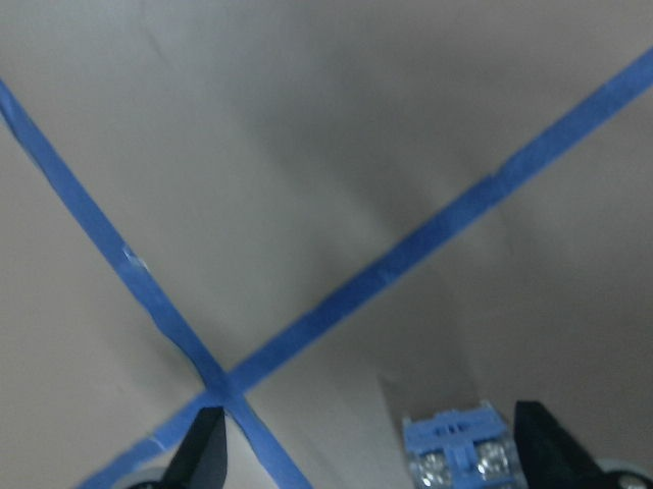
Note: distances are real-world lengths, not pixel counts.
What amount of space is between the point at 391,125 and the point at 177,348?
0.379ft

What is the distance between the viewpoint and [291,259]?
0.569 feet

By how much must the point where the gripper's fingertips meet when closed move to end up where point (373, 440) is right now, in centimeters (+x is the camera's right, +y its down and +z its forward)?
(0.4, 1.4, 1.3)

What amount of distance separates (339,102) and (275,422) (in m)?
0.120

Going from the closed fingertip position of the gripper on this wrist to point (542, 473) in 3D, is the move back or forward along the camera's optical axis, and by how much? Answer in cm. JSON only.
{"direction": "back", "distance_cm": 3.5}

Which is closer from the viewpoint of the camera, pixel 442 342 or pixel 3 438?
pixel 442 342

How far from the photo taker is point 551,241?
0.533ft

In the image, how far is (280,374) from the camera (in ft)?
0.578

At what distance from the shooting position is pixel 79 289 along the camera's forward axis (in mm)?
184

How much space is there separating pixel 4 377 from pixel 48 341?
2.5 cm

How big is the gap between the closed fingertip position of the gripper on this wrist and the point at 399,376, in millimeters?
20

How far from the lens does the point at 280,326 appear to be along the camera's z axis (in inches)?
6.90

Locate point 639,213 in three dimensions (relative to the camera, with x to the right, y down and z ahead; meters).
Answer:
(0.103, -0.010, 0.157)

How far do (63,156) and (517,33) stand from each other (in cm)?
17.0

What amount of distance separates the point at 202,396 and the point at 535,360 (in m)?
0.123

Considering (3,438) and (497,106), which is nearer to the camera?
(497,106)

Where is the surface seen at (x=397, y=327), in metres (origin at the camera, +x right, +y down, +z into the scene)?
(0.024, 0.030, 0.170)

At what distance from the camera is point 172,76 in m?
0.173

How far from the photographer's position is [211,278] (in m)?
0.177

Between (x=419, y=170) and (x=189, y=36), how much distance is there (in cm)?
9.7

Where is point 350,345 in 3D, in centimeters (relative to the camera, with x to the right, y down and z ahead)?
(0.7, 3.7, 17.3)

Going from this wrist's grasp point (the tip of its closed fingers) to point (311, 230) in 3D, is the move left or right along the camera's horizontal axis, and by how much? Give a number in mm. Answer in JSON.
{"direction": "left", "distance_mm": 19}

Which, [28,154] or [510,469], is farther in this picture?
[28,154]

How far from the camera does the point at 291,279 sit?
0.174 metres

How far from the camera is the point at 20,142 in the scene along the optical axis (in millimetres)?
181
